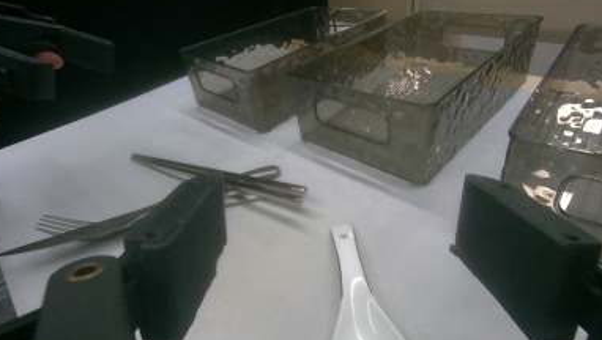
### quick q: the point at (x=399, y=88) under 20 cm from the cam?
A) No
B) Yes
A

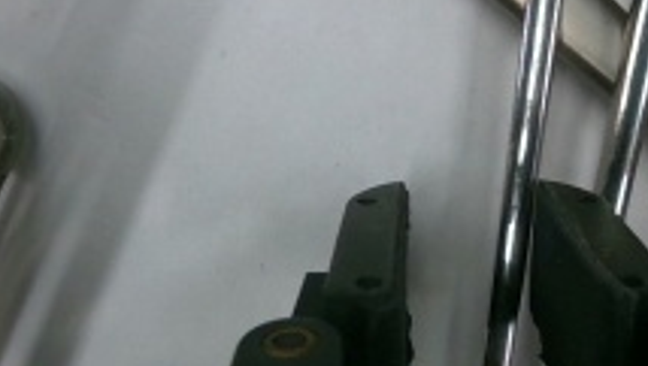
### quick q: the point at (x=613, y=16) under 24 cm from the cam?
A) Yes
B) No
A

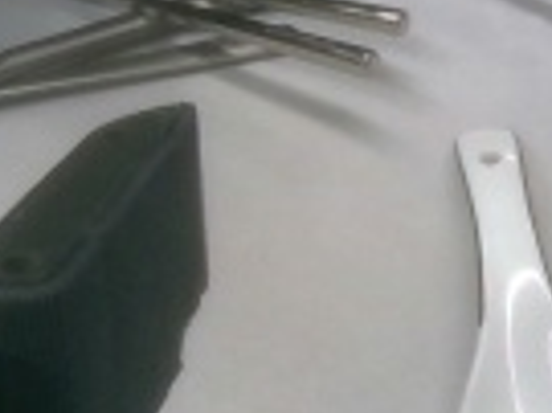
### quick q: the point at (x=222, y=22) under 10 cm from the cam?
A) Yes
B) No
B

